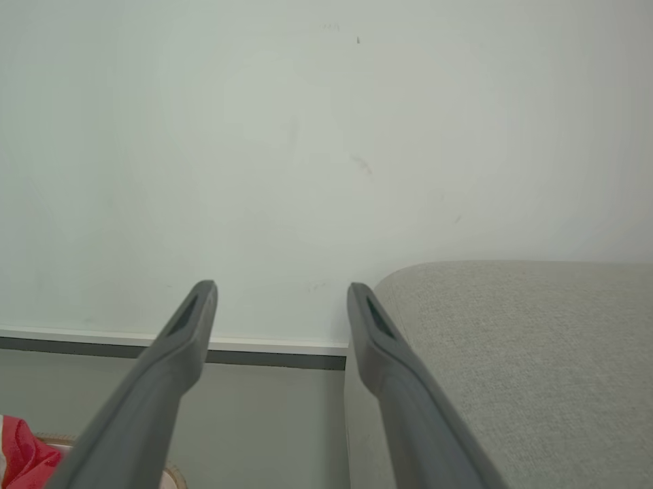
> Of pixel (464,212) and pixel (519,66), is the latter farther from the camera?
no
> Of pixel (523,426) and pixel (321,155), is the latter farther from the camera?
yes
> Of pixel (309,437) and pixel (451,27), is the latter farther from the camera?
no
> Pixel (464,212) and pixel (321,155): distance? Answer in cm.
24.7 centimetres
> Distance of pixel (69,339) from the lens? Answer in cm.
64.5 centimetres
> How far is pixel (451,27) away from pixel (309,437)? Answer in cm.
65.5 centimetres
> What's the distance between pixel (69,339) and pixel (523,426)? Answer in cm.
82.5 centimetres
